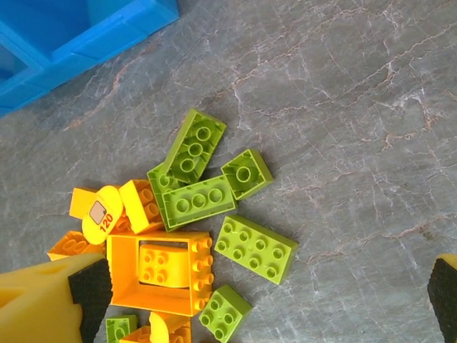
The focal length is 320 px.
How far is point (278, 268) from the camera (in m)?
0.25
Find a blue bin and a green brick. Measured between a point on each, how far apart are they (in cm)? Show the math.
Blue bin: at (76, 7), depth ≈ 37.2 cm
Green brick: at (257, 248), depth ≈ 25.8 cm
Offset across the image ≈ 32.2 cm
Depth offset = 37.2 - 25.8 = 11.4 cm
Distance = sqrt(offset across the image^2 + depth offset^2) = sqrt(32.2^2 + 11.4^2) = 34.2 cm
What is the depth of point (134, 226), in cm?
29.9
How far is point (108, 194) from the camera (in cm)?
31.6
